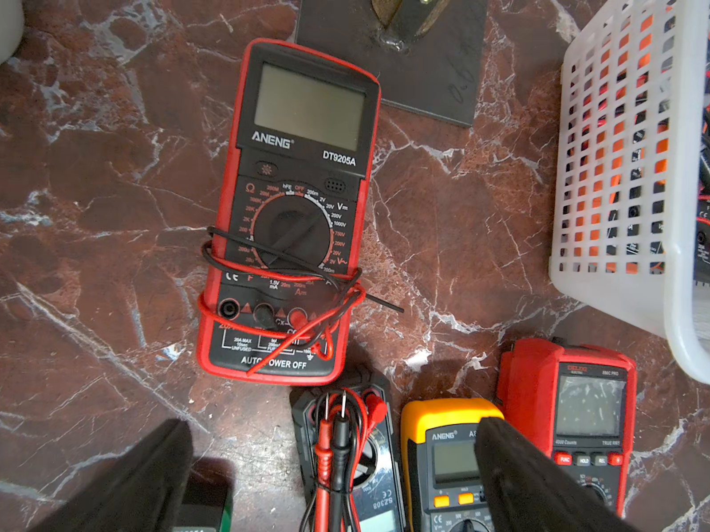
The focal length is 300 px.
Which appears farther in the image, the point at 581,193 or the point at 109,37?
the point at 581,193

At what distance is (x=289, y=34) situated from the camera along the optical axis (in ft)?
0.657

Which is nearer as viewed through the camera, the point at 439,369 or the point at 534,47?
the point at 439,369

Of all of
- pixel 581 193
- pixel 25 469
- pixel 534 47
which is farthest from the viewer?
pixel 534 47

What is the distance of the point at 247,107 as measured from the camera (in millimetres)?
163

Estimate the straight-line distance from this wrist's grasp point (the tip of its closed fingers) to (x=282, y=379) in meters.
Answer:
0.081

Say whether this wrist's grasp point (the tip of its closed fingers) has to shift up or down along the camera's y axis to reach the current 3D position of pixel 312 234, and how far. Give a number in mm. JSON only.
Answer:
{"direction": "up", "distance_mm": 67}

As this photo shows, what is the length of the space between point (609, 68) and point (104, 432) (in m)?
0.394

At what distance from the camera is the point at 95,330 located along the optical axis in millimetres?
169

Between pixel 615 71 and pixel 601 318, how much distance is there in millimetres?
189

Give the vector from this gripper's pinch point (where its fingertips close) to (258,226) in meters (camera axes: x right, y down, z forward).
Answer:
(-0.047, -0.071, 0.069)

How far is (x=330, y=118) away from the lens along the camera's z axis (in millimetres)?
177

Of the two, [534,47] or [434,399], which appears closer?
[434,399]

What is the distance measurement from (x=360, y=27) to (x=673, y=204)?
0.208 meters

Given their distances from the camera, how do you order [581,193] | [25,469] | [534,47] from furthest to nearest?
[534,47] → [581,193] → [25,469]

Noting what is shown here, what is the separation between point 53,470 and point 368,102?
11.04 inches

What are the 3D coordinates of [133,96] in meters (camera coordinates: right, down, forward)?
(-0.137, -0.098, 0.173)

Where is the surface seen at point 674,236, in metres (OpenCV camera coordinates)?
(0.155, -0.014, 0.159)

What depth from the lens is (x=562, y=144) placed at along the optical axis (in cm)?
25.4

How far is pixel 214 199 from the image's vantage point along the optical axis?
0.617 ft

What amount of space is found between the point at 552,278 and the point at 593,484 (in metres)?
0.137

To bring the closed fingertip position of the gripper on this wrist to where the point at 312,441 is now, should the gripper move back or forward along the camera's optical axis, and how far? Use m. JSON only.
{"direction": "forward", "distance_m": 0.087}

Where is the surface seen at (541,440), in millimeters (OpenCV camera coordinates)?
(122, 108, 208)

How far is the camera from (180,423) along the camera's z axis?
0.290 feet

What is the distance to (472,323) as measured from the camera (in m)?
0.248

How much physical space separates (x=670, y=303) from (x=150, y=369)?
286 millimetres

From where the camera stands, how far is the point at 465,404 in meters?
0.215
